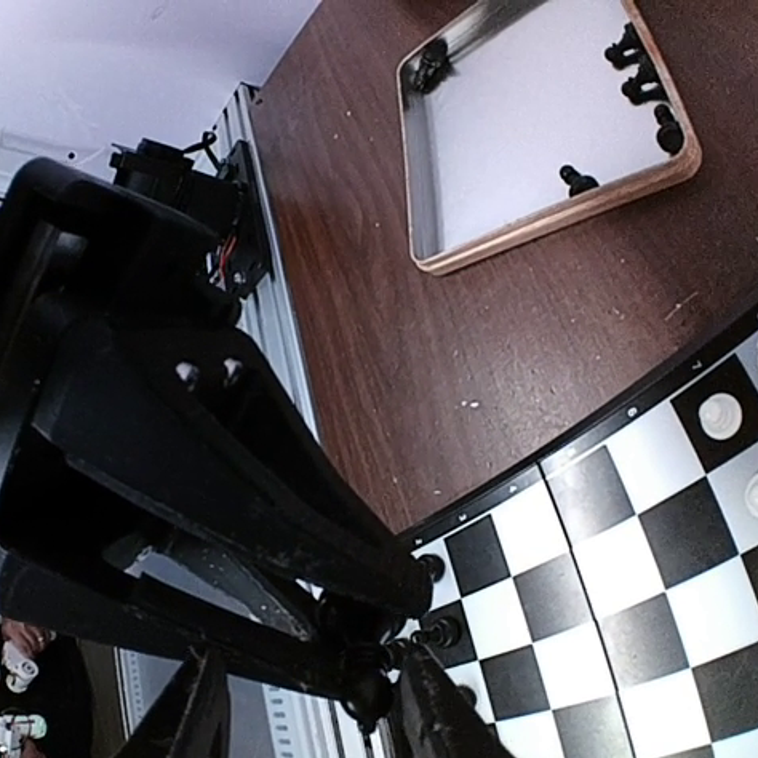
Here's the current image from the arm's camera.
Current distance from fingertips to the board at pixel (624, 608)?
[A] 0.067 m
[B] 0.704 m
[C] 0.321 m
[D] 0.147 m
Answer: D
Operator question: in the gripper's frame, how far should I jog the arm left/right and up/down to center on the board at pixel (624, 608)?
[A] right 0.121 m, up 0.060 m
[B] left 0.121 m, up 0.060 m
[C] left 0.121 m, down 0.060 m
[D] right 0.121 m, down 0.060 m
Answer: D
